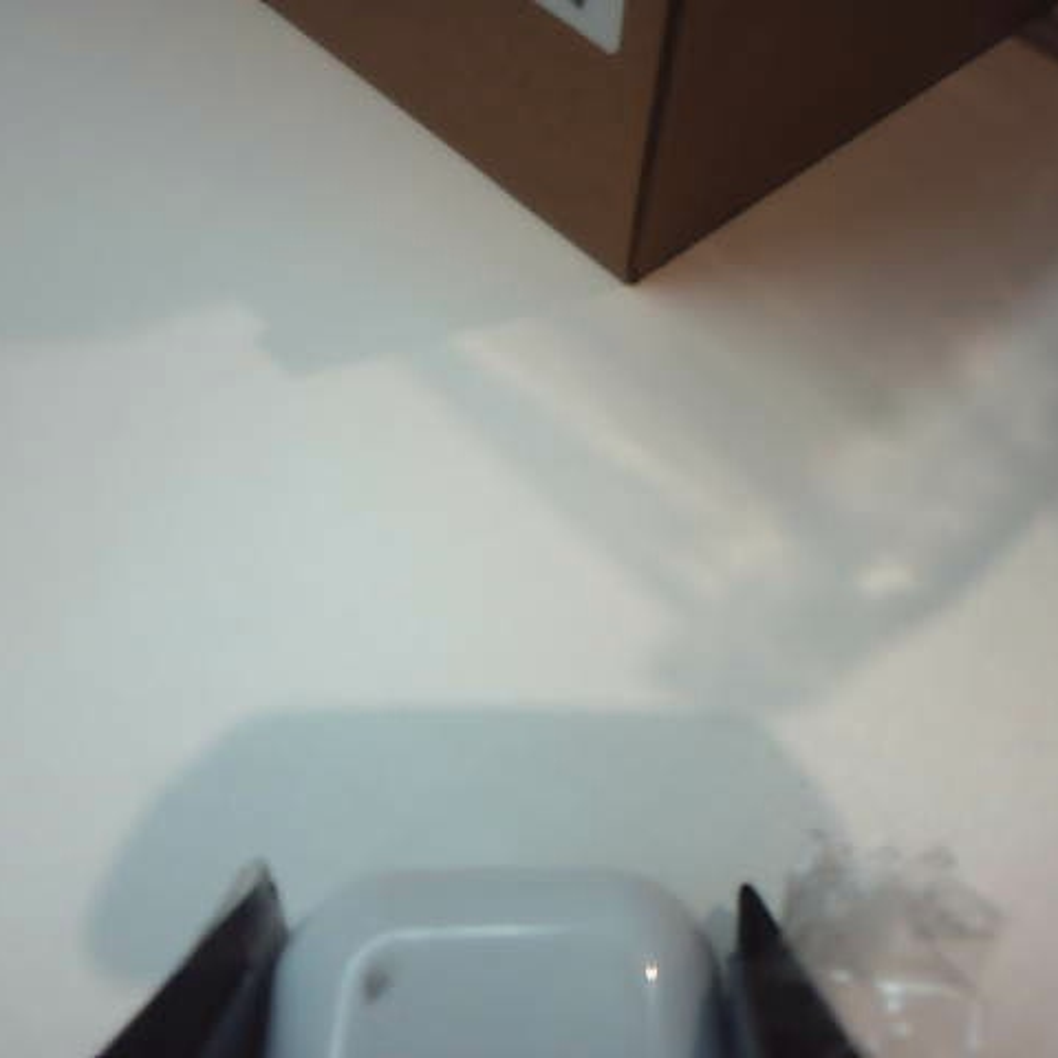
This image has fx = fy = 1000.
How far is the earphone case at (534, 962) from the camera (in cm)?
8.4
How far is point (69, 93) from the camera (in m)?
0.170
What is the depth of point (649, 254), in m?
0.162
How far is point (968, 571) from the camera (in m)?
0.144
